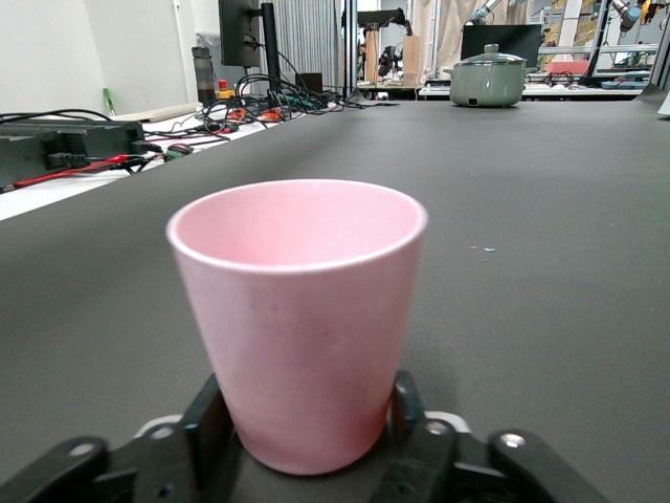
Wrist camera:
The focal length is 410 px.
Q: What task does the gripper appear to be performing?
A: The gripper appears to be grasping, or preparing to grasp, a pink cup.
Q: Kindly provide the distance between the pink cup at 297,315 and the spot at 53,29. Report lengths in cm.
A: 296.3 cm
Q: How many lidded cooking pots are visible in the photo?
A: There is one lidded cooking pot visible.
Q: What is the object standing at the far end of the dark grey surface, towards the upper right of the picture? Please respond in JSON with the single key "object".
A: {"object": "green pot with a glass lid"}
